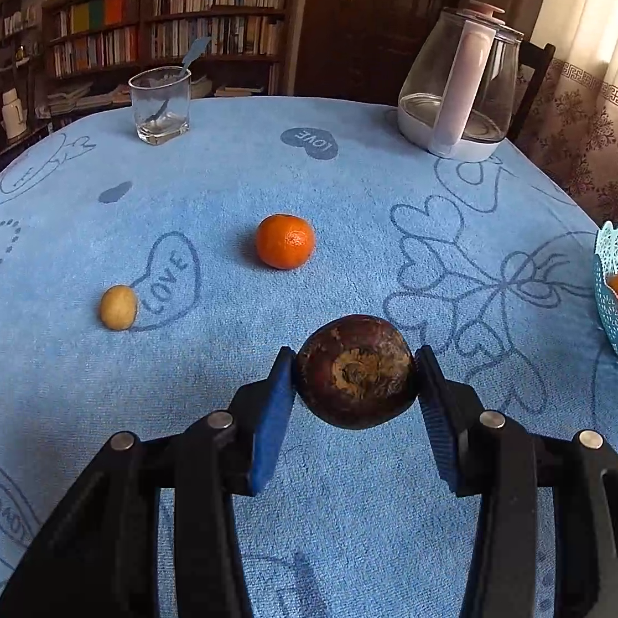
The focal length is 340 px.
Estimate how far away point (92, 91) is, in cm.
145.5
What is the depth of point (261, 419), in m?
0.078
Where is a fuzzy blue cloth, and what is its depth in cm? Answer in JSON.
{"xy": [474, 258], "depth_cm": 26.7}
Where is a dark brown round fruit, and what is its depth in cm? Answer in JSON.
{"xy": [357, 380], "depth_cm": 10.3}
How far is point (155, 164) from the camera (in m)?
0.284
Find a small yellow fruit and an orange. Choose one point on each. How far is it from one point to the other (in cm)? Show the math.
Small yellow fruit: at (117, 311), depth ≈ 15.9 cm
Orange: at (283, 238), depth ≈ 20.9 cm
Difference across the image ≈ 10.0 cm
Depth difference = 20.9 - 15.9 = 5.0 cm
Distance = √(difference across the image² + depth difference²) = √(10.0² + 5.0²) = 11.2 cm
